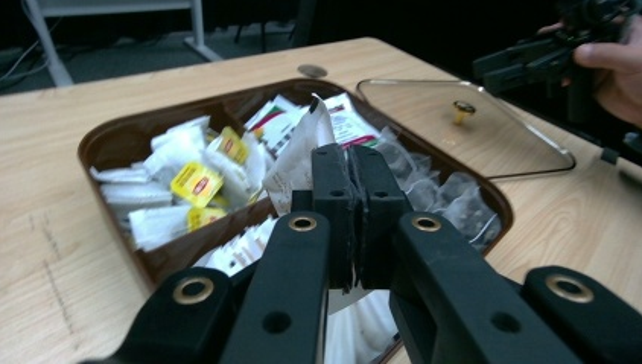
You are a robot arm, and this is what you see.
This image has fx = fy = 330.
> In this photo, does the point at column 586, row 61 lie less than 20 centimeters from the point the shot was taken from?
nope
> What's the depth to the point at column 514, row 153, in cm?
44.6 centimeters
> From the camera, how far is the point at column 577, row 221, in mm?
354 millimeters
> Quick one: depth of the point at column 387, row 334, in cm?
17.4 centimeters
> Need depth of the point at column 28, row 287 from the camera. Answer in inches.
8.4 inches
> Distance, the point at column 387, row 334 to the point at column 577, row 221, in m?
0.304 meters
